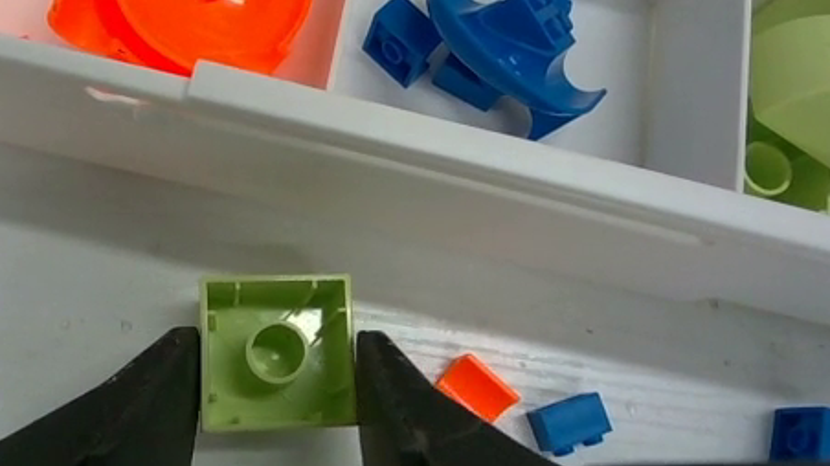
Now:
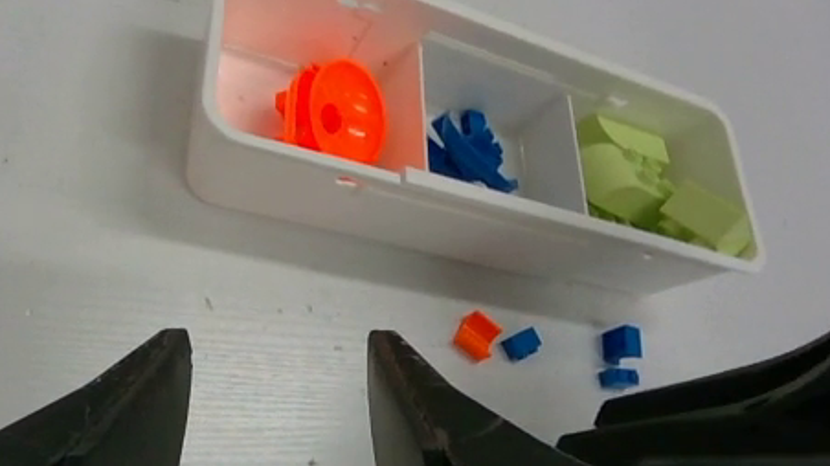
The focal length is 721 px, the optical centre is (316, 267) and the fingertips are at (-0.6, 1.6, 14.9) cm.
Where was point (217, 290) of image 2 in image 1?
out of view
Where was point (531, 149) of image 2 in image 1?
[665, 30]
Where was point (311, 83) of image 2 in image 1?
out of view
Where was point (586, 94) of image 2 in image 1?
out of view
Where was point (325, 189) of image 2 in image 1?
[99, 113]
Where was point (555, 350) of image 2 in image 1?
[655, 441]
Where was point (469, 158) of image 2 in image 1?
[464, 51]
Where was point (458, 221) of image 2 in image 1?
[392, 178]
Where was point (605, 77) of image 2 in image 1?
out of view
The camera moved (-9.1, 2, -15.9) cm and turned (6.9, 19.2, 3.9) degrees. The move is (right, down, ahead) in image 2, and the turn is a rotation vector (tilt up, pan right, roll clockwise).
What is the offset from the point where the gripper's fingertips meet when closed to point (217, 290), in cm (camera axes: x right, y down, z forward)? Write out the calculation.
Match in image 1: out of view, so can't triangulate
Depth ~ 28.4 cm
Right of the camera = (x - centre x) * depth / focal length = (217 - 316) * 28.4 / 721 = -3.9 cm
Down from the camera = (y - centre y) * depth / focal length = (290 - 267) * 28.4 / 721 = 0.9 cm
Offset = (right, down, depth) - fingertips = (-3.9, 0.9, 28.4) - (-0.6, 1.6, 14.9) = (-3.3, -0.7, 13.5) cm
Between the fingers? no
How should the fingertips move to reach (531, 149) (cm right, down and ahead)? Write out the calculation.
Match in image 1: (665, 30)
Lens distortion: small
With the camera's turn undone = (665, 30) rotated by (-6.9, -19.2, -3.9) degrees = (382, 128)
Parallax in x = 382 - 531 = -149 px
Pixels from centre = 382 - 316 = 66 px
Depth = (focal length * move right - pixels from centre * move ahead) / parallax = (721 * (-9.1) - 66 * (-15.9)) / (-149) = (-6561.1 - (-1049.4)) / (-149) = -5511.7 / (-149) = 37.0 cm
Right of the camera = (x - centre x) * depth / focal length = (531 - 316) * 37.0 / 721 = 11.0 cm
Down from the camera = (y - centre y) * depth / focal length = (149 - 267) * 37.0 / 721 = -6.1 cm
Offset = (right, down, depth) - fingertips = (11.0, -6.1, 37.0) - (-0.6, 1.6, 14.9) = (11.6, -7.7, 22.1) cm
Between the fingers? no
